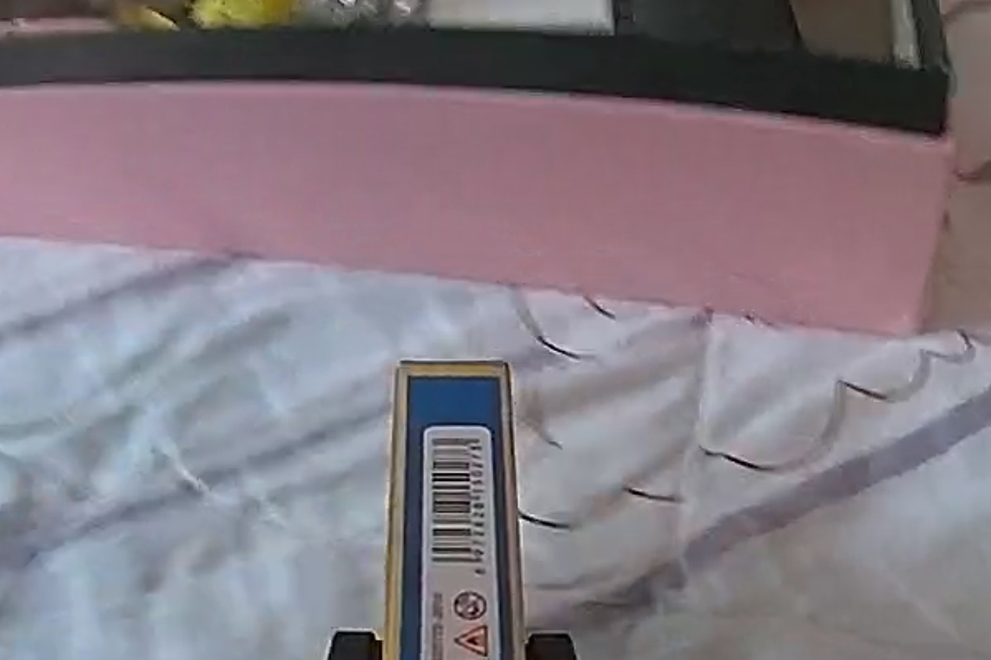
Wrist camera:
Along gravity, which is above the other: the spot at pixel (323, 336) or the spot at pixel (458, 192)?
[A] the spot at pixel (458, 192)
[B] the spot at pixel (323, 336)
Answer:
[A] the spot at pixel (458, 192)
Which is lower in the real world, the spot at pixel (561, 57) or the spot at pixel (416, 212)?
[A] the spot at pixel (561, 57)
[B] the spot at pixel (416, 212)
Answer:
[B] the spot at pixel (416, 212)
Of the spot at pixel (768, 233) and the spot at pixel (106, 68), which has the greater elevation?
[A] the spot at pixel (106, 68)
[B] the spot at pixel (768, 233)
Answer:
[A] the spot at pixel (106, 68)
